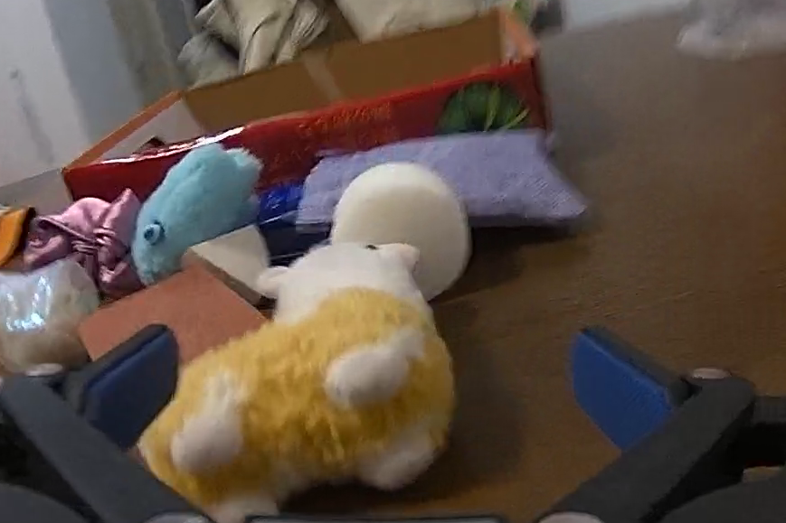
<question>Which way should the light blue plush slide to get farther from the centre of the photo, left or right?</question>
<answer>Left.</answer>
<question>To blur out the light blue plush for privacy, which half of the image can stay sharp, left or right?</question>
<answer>Right.</answer>
